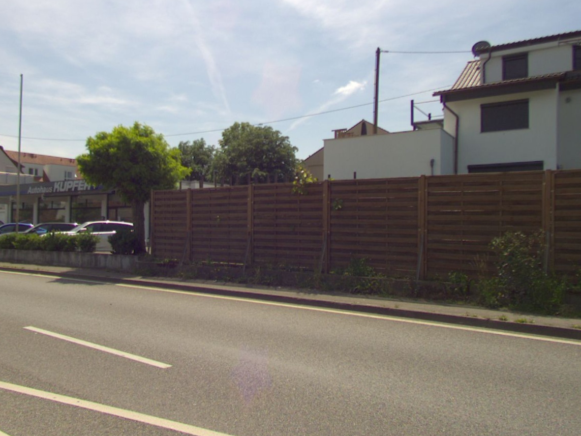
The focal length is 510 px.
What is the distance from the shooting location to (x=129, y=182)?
14146 millimetres

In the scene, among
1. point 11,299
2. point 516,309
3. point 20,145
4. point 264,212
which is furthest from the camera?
point 20,145

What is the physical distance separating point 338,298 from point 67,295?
5.37 metres

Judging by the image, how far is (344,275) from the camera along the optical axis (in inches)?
401

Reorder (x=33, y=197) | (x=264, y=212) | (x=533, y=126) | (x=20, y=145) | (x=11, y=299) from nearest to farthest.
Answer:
(x=11, y=299) < (x=264, y=212) < (x=20, y=145) < (x=533, y=126) < (x=33, y=197)

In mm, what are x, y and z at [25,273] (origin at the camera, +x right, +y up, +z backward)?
(-7948, -1644, -14235)

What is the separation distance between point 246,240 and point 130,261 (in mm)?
3904

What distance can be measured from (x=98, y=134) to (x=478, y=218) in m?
10.2

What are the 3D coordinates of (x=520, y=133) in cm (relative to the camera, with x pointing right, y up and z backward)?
(903, 332, -2214)

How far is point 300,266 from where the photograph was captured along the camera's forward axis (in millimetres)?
10804

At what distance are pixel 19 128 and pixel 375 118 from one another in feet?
62.3

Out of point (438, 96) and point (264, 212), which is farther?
point (438, 96)

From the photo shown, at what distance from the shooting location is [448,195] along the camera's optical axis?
9.37 metres

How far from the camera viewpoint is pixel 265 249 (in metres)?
11.2

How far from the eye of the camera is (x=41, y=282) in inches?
481

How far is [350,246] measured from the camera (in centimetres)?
1025

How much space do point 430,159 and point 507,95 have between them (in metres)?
4.32

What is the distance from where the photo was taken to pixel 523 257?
28.1ft

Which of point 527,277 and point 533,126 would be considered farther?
point 533,126

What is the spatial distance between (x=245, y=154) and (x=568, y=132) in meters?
34.4

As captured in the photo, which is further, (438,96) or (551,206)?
(438,96)

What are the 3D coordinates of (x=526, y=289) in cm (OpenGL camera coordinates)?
(347, -105, -835)

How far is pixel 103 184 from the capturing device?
49.3 feet
